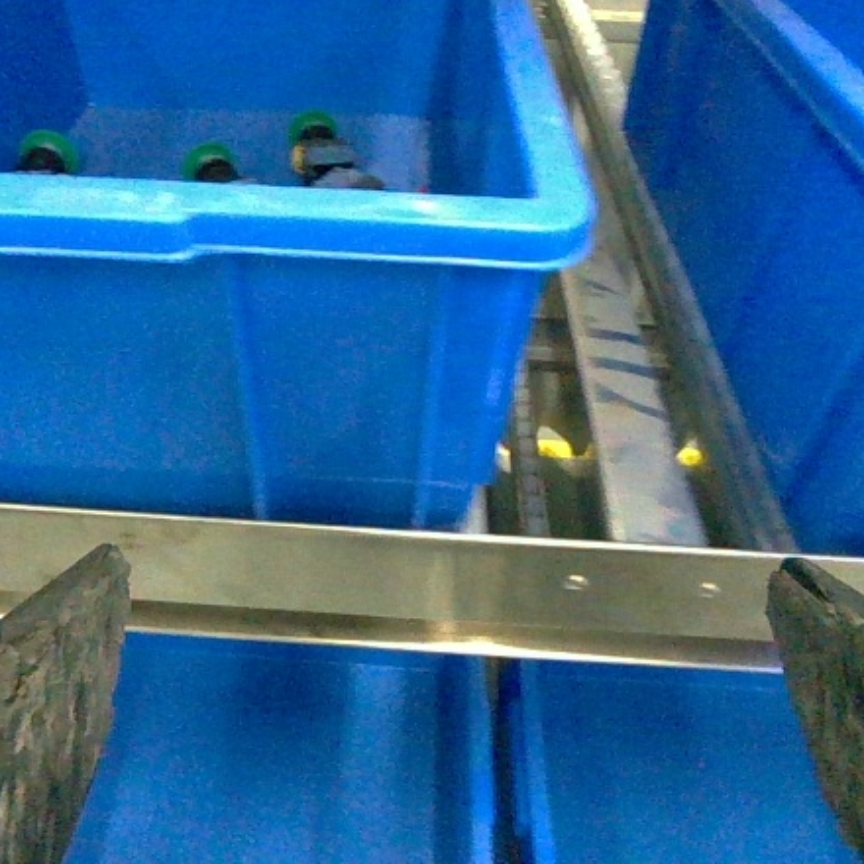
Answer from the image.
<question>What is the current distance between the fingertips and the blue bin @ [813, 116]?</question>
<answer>12.2 inches</answer>
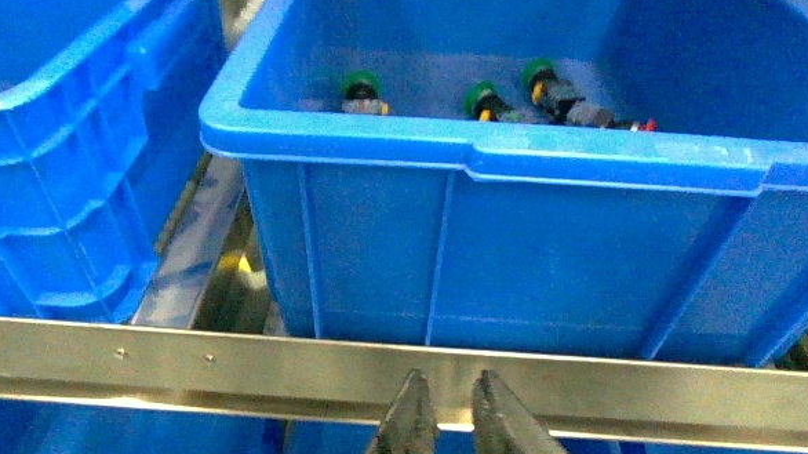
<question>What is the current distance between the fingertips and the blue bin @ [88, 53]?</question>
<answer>11.1 inches</answer>
